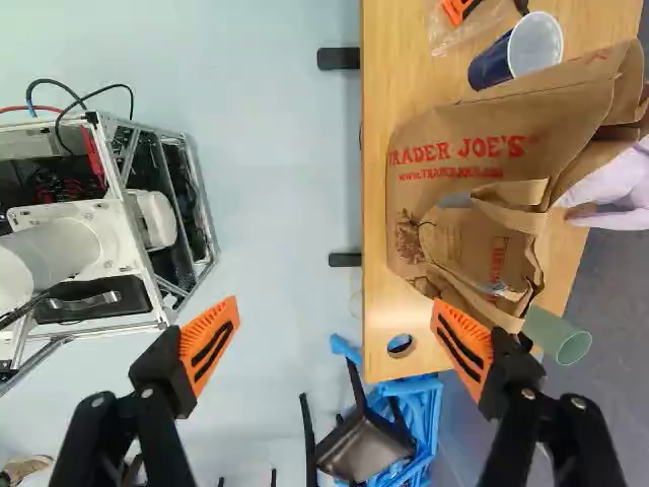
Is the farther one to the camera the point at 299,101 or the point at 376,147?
the point at 299,101

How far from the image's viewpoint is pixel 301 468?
1.763 m

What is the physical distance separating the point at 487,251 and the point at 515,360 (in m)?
0.294

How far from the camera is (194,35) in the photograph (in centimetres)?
86.1

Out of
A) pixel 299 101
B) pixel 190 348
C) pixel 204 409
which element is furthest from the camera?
pixel 204 409

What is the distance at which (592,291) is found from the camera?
634 mm

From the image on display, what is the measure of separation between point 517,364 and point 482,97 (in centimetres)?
28.9

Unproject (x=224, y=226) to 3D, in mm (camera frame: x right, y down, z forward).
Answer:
(-497, -120, 1112)

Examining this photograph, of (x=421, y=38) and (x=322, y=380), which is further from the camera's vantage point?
(x=322, y=380)

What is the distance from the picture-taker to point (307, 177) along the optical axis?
1084mm

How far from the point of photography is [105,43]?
831 mm

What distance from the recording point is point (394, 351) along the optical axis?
26.63 inches

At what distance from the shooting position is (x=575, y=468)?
0.193 ft

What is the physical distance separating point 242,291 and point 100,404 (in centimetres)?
122.7

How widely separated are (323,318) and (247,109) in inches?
41.35

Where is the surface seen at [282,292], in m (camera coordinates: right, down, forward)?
(-0.263, 0.206, 1.260)

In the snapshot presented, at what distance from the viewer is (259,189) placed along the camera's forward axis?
3.530 feet

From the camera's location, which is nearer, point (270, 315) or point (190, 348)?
point (190, 348)

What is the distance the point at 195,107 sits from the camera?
941 millimetres

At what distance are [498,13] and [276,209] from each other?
92.2 centimetres

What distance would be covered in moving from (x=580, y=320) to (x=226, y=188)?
1.319m

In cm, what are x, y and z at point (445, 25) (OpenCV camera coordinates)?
(19.5, -39.3, 41.0)

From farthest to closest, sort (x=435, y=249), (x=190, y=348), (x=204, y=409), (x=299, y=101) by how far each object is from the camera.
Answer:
(x=204, y=409) > (x=299, y=101) > (x=435, y=249) > (x=190, y=348)
